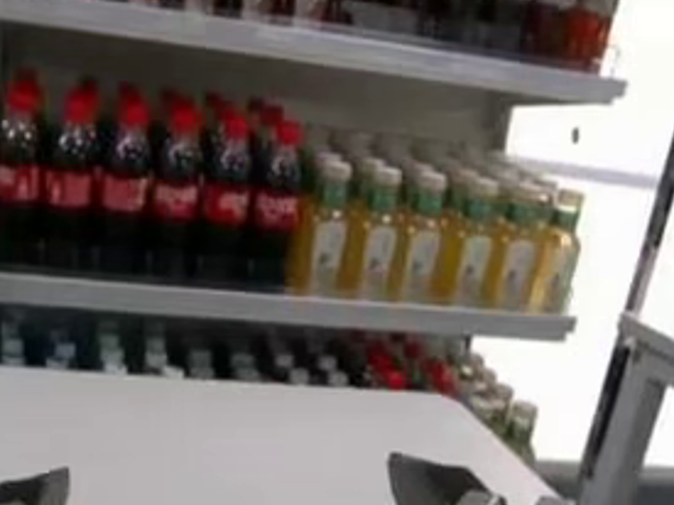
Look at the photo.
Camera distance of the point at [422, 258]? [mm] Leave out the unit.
1207
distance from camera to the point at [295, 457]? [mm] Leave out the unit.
534
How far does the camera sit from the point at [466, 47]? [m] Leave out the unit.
1.197
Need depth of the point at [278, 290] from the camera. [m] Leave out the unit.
1.161
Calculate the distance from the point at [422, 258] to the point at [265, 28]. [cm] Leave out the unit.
39.8
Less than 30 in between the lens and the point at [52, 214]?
no
